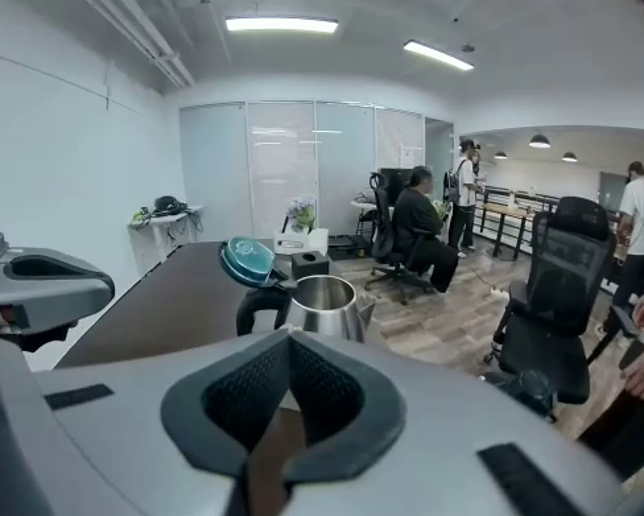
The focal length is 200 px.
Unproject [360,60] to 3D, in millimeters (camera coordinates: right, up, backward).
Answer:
(805, 3375, -2500)

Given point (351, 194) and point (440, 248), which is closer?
point (440, 248)

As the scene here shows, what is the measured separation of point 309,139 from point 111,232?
9.847ft

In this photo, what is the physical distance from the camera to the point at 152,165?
6.509ft

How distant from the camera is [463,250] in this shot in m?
3.067

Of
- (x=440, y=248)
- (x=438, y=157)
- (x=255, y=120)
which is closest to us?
(x=440, y=248)

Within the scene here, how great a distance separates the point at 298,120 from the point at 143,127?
2.314 m

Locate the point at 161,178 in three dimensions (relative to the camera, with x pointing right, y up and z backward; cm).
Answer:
(-236.5, 114.4, -224.3)

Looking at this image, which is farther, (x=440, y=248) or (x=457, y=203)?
(x=457, y=203)

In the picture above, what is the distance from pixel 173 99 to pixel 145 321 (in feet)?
11.682

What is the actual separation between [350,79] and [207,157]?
8.979 feet

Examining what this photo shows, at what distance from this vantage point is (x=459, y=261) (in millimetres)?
2662

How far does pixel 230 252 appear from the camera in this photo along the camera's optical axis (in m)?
0.231

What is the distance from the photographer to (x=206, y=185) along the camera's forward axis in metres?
2.704

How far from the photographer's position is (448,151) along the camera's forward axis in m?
3.676

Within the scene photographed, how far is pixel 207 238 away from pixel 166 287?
9.187 ft

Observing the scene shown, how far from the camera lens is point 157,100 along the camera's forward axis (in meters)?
1.824

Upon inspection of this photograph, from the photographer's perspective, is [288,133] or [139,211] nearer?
[139,211]

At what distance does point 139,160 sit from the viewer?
1687 millimetres

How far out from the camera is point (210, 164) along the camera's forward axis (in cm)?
260.4

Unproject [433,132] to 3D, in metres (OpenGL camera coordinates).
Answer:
(2.414, 2.527, -3.480)

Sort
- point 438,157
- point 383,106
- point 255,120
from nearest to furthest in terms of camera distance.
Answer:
1. point 255,120
2. point 383,106
3. point 438,157

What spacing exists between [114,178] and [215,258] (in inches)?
73.22
